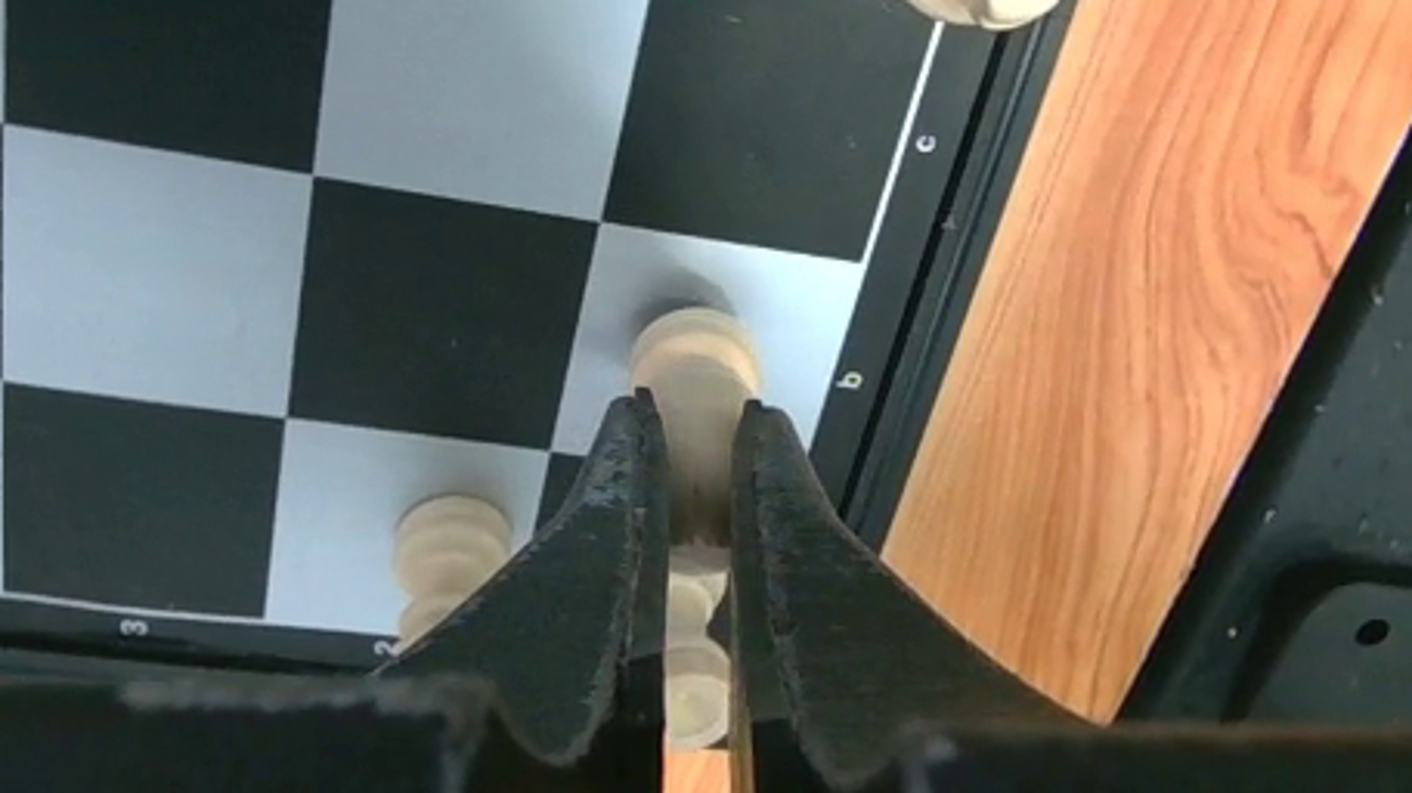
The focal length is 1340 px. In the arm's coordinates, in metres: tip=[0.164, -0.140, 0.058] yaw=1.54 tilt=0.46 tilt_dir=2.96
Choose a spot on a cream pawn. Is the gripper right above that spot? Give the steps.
Cream pawn: at (453, 537)
Spot straight below the gripper: (694, 327)
Gap right in the picture ≈ -0.033 m
Gap up in the picture ≈ -0.031 m
Picture right, in the arm's axes = (cos(yaw), sin(yaw)) = (cos(1.54), sin(1.54)) = (0.031, 1.000)
Picture up, in the arm's axes = (-sin(yaw), cos(yaw)) = (-1.000, 0.031)
Move = gap right · picture right + gap up · picture up = -0.033 · (0.031, 1.000) + (-0.031) · (-1.000, 0.031) = (0.030, -0.034) m
New position = tip + move = (0.164, -0.140) + (0.030, -0.034) = (0.194, -0.174) m
Length of the move = √(0.030² + (-0.034)²) = 0.045 m
Lined up (within 0.02 m)? 0.045 ≥ 0.02, so no
